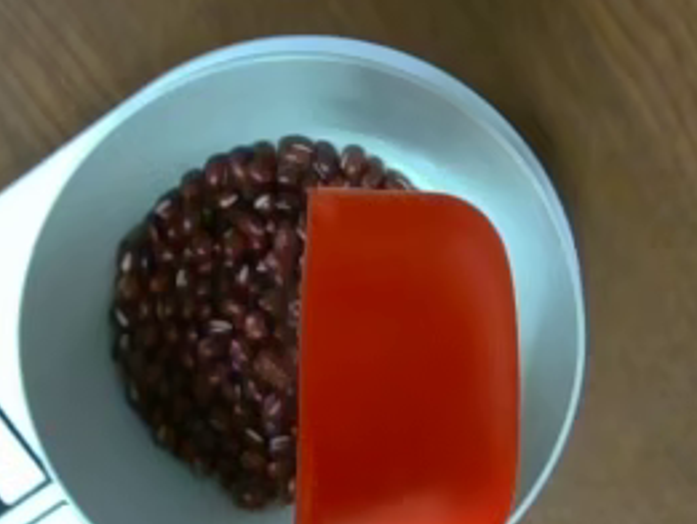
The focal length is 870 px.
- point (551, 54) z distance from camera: 26.7 centimetres
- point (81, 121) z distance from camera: 25.9 centimetres
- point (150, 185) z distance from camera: 20.7 centimetres
